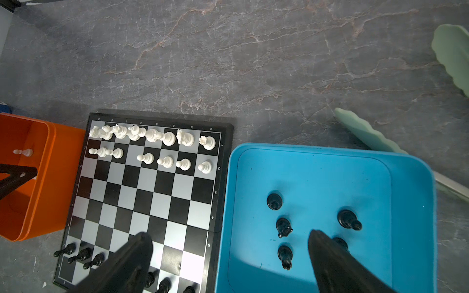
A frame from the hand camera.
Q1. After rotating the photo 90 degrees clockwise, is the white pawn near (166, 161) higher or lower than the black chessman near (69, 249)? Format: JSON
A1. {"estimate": "lower"}

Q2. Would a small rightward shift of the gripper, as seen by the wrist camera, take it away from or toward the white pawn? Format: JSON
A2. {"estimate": "away from"}

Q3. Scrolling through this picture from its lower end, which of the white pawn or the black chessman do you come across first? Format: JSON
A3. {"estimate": "the black chessman"}

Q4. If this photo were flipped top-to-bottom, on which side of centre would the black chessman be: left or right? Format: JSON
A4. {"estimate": "left"}

